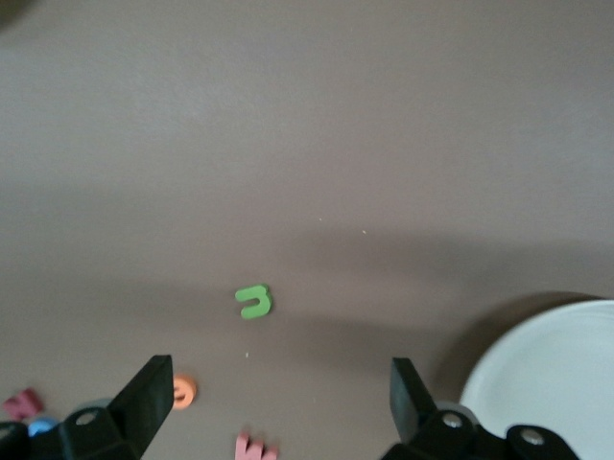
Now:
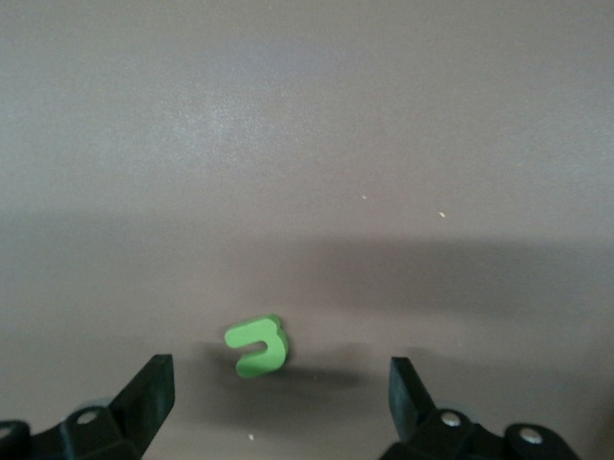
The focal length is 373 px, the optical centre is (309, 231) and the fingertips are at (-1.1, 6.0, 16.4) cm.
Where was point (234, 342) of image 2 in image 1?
[240, 298]
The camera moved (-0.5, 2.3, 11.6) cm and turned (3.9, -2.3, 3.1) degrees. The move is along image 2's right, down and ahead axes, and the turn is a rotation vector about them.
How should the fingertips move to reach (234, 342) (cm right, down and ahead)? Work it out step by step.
Same point in image 1: (240, 298)
Lens distortion: small
Without the rotation = (240, 298) rotated by (-3.9, 2.3, -3.1) degrees = (259, 327)
Shift in x = 259 - 234 = 25 px
Pixels from centre = 259 - 309 = -50 px
Depth = (focal length * move right - pixels from centre * move ahead) / shift = (373 * (-0.5) - (-50) * 11.6) / 25 = (-186.5 - (-580)) / 25 = 393.5 / 25 = 15.7 cm
Right of the camera = (x - centre x) * depth / focal length = (234 - 309) * 15.7 / 373 = -3.2 cm
Down from the camera = (y - centre y) * depth / focal length = (342 - 231) * 15.7 / 373 = 4.7 cm
Offset = (right, down, depth) - fingertips = (-3.2, 4.7, 15.7) - (-1.1, 6.0, 16.4) = (-2.1, -1.3, -0.7) cm
Between the fingers? maybe
